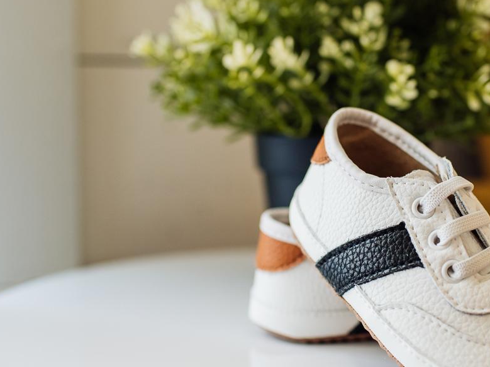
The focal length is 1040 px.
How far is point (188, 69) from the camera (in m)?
0.488
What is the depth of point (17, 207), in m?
0.543
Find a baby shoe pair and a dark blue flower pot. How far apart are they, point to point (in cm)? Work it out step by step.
Baby shoe pair: pixel (407, 271), depth ~ 35.3 cm
Dark blue flower pot: pixel (283, 164), depth ~ 49.5 cm
Gap in the image plane ~ 6.0 cm
Depth gap = 49.5 - 35.3 = 14.2 cm
Total distance = sqrt(gap in the image plane**2 + depth gap**2) = sqrt(6.0**2 + 14.2**2) = 15.4 cm
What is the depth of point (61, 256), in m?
0.577
